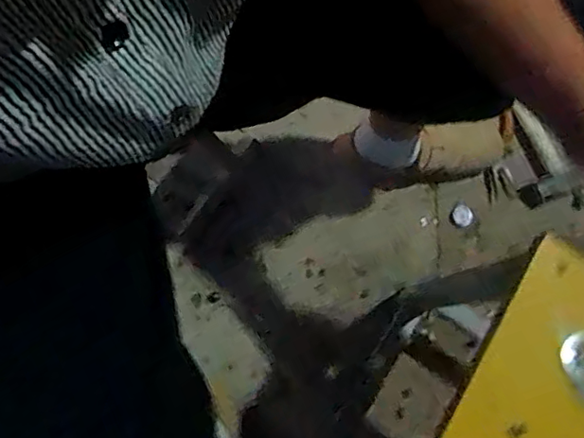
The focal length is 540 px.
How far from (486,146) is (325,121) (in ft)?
0.827

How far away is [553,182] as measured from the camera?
81.7 cm

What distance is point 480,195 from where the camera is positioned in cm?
83.6

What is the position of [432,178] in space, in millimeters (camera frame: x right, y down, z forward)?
(218, -67, 848)

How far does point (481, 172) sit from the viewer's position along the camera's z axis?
2.746 ft

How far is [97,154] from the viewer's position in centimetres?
29.0

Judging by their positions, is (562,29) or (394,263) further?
(394,263)

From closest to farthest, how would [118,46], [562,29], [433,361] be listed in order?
[118,46] < [562,29] < [433,361]

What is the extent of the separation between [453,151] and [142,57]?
66.5 cm

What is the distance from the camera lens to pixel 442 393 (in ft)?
2.532

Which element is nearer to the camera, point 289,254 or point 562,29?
point 562,29

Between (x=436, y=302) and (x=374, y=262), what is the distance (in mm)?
100

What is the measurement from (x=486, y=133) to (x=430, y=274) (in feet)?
0.769

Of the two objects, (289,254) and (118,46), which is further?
(289,254)

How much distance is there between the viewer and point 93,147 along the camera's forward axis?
28.1cm

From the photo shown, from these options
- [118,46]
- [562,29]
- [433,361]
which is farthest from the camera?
[433,361]

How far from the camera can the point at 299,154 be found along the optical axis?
0.818 m

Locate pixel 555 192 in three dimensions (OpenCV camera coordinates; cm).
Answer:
(39.3, -4.4, 82.3)

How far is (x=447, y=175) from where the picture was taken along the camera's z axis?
84.3 centimetres

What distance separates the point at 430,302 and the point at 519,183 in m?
0.231

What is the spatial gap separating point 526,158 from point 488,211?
3.95 inches

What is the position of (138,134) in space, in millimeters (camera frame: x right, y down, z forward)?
(-88, -48, 298)

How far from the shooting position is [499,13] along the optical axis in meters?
0.364
